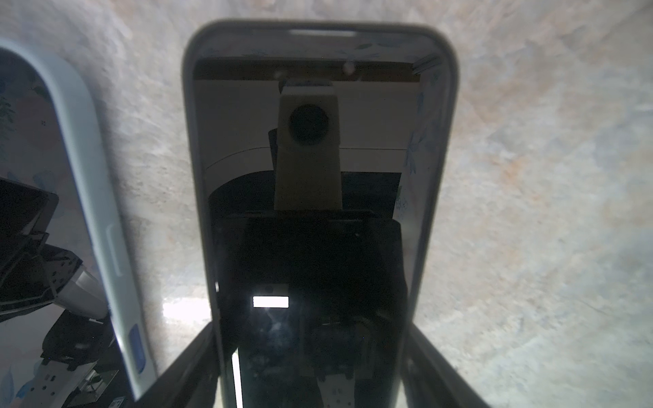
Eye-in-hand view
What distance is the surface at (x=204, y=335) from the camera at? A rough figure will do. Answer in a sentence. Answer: From the look of it, the surface at (x=204, y=335) is 84 millimeters from the camera.
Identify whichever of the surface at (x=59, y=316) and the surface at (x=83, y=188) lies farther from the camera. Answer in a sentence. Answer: Between the surface at (x=59, y=316) and the surface at (x=83, y=188), the greater distance from the camera belongs to the surface at (x=59, y=316).
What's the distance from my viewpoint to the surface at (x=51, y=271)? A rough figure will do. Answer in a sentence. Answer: From the look of it, the surface at (x=51, y=271) is 75 millimeters from the camera.
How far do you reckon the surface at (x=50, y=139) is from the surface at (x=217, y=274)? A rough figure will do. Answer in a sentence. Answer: From the surface at (x=50, y=139) to the surface at (x=217, y=274) it is 59 millimeters.
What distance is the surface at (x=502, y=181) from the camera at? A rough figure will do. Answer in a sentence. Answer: From the viewpoint of this photo, the surface at (x=502, y=181) is 83 millimeters away.
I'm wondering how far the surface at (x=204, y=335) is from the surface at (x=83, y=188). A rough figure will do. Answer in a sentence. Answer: Taking depth into account, the surface at (x=83, y=188) and the surface at (x=204, y=335) are 60 millimeters apart.
